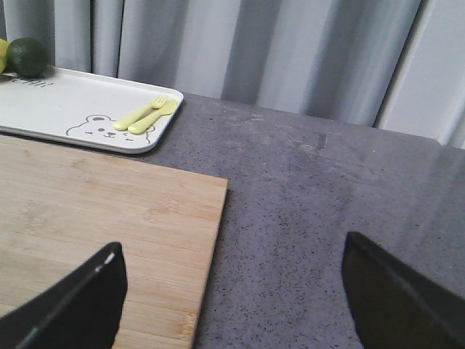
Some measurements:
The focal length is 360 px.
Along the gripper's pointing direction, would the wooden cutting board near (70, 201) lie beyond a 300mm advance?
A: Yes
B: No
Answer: B
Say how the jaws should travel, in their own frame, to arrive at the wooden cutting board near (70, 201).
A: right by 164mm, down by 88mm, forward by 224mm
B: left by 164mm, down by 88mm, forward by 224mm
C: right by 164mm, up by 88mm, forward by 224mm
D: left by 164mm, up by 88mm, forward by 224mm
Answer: B
